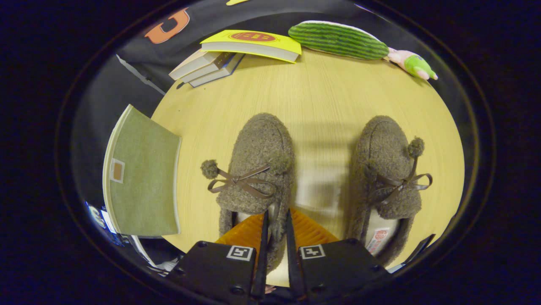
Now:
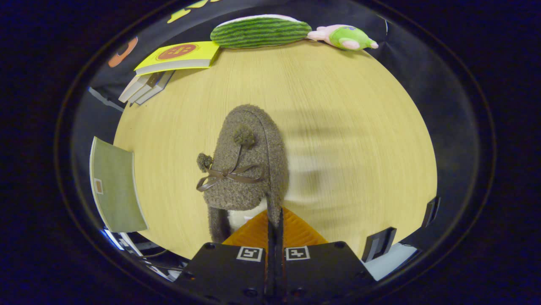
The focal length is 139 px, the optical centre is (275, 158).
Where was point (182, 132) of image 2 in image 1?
hidden
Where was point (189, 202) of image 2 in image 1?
hidden
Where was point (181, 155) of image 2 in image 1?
hidden
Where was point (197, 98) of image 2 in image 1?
[294, 93]
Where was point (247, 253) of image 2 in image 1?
on the gripper
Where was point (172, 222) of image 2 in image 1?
hidden
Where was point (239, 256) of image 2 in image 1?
on the gripper
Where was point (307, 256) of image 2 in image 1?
on the gripper
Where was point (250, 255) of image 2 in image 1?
on the gripper
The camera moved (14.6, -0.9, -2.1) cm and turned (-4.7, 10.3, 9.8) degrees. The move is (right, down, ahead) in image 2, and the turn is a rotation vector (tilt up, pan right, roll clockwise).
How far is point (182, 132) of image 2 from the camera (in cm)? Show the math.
Same point in image 1: hidden, so can't triangulate
Estimated depth ≈ 23.5 cm
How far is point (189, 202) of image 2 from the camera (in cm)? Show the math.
Same point in image 1: hidden, so can't triangulate
Estimated depth ≈ 20.0 cm
